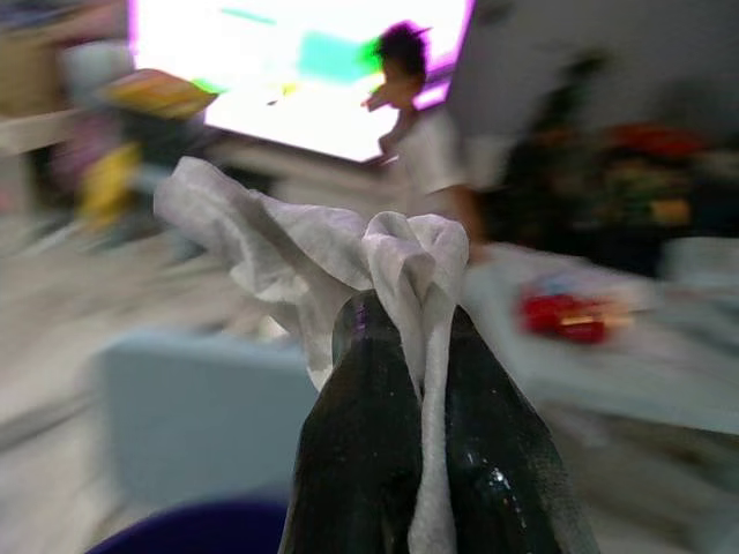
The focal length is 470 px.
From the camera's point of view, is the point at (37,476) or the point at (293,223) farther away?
point at (37,476)
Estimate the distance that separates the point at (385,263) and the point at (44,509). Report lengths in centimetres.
105.7
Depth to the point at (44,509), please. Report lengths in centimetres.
84.3
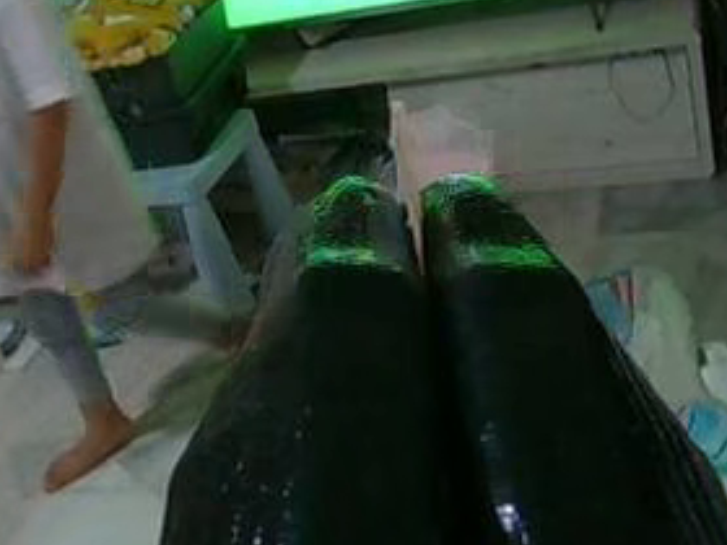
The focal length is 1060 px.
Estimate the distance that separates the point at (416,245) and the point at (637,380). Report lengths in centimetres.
2.4
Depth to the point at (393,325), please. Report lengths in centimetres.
7.0
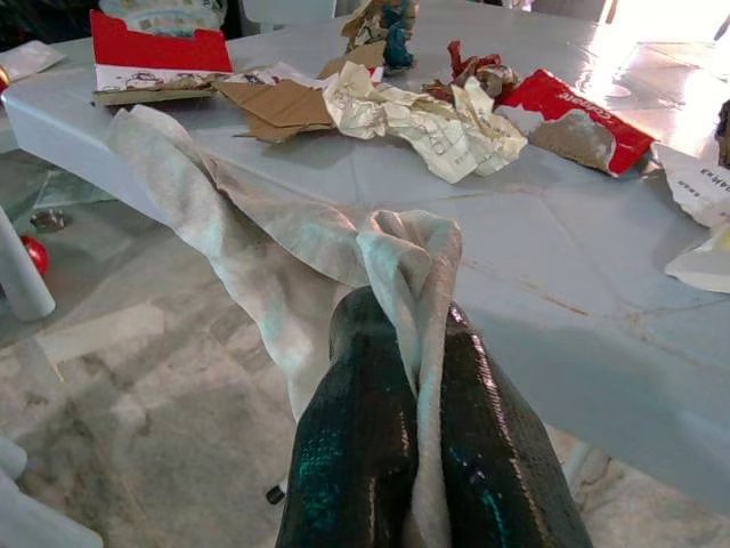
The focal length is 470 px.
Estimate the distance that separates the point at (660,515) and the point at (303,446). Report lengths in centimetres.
104.9
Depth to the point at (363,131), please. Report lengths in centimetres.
30.7
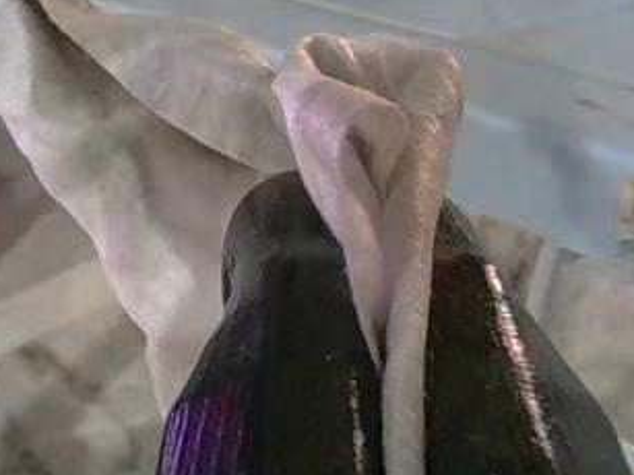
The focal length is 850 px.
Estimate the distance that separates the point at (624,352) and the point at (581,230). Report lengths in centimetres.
83.6
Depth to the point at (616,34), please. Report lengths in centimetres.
27.9
